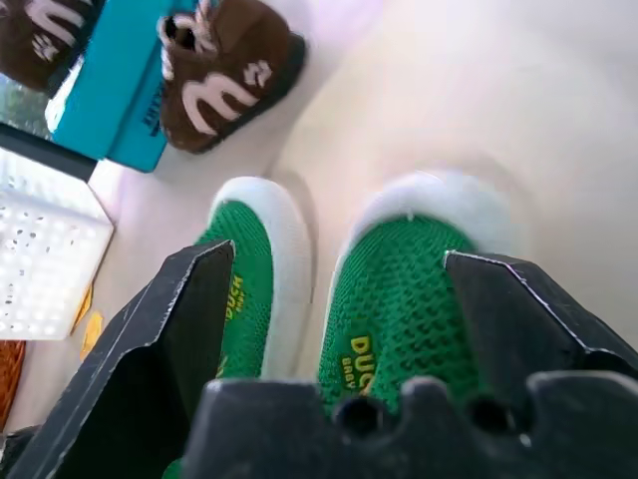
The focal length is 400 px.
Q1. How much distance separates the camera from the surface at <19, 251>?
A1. 36.4cm

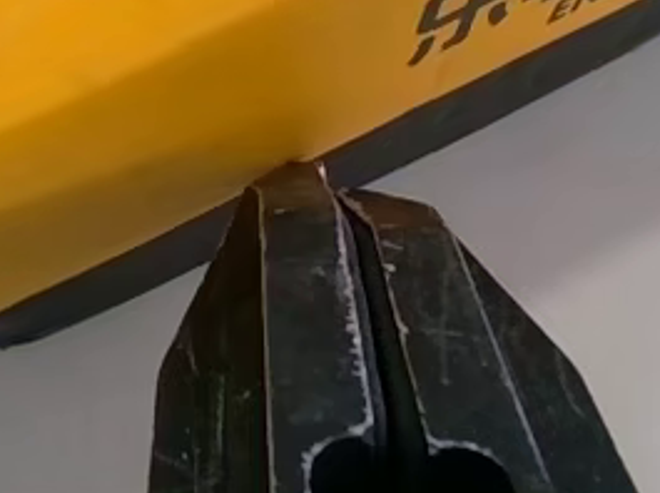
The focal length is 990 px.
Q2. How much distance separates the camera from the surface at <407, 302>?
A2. 7.2cm

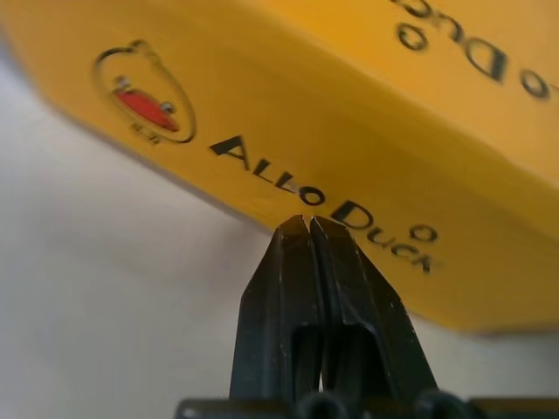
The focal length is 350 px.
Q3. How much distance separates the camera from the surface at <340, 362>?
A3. 6.3cm

